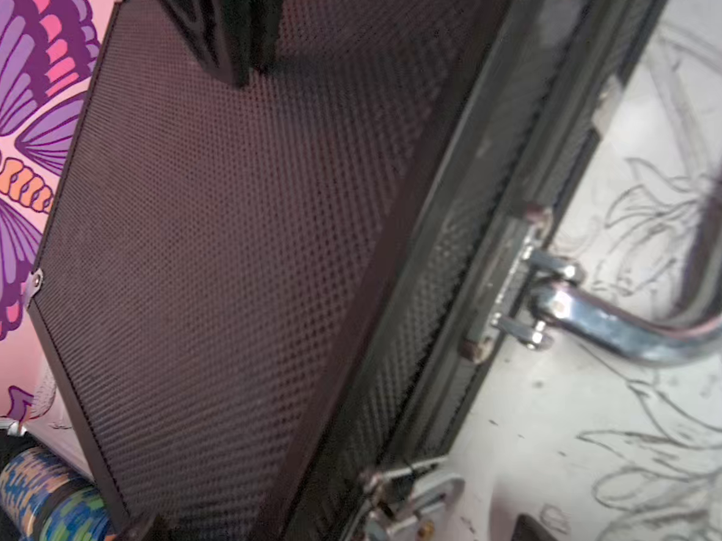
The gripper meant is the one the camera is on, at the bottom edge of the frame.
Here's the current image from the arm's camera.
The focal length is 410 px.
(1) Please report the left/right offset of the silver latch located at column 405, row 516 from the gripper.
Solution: 15 millimetres right
